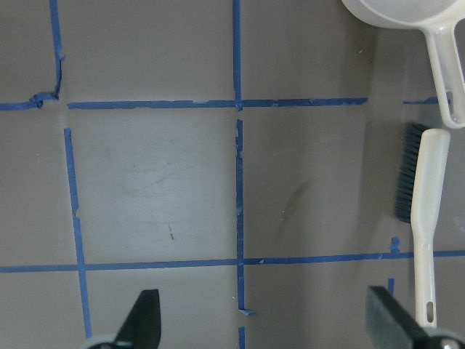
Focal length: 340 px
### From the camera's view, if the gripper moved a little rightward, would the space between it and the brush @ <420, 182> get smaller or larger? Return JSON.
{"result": "smaller"}

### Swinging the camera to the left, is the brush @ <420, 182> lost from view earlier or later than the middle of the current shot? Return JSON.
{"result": "earlier"}

